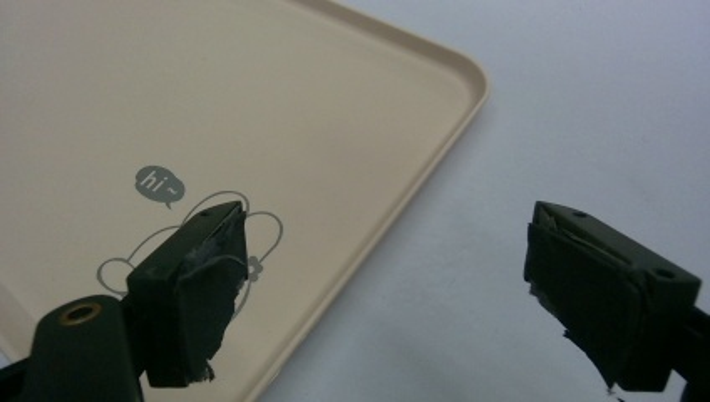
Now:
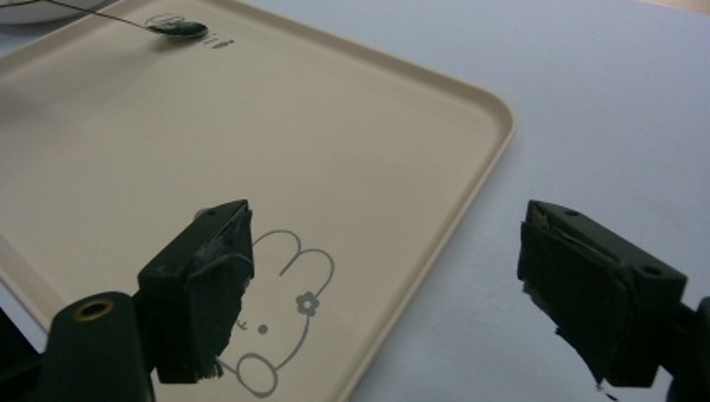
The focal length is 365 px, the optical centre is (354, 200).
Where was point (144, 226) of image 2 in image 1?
[82, 184]
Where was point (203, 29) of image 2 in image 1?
out of view
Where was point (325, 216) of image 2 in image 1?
[279, 179]
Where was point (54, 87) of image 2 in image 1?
out of view
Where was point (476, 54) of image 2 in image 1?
[456, 20]
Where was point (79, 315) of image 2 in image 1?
on the gripper
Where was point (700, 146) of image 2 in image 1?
[679, 121]
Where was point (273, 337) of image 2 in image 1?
hidden
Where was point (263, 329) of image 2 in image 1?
hidden
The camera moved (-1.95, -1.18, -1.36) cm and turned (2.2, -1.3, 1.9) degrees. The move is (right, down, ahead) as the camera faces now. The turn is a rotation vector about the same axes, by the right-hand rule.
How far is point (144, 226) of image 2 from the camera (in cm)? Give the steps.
In image 1: (82, 184)
Lens distortion: small
With the camera's turn undone = (82, 184) rotated by (-2.2, 1.3, -1.9) degrees = (95, 207)
Parallax in x = 95 - 144 = -49 px
Pixels from centre = 95 - 354 = -259 px
Depth = (focal length × move right - pixels from centre × move ahead) / parallax = (365 × (-1.95) - (-259) × (-1.36)) / (-49) = (-711.75 - 352.24) / (-49) = -1063.99 / (-49) = 21.7 cm
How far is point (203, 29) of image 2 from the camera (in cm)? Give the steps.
In image 1: out of view, so can't triangulate
Estimated depth ≈ 32.6 cm
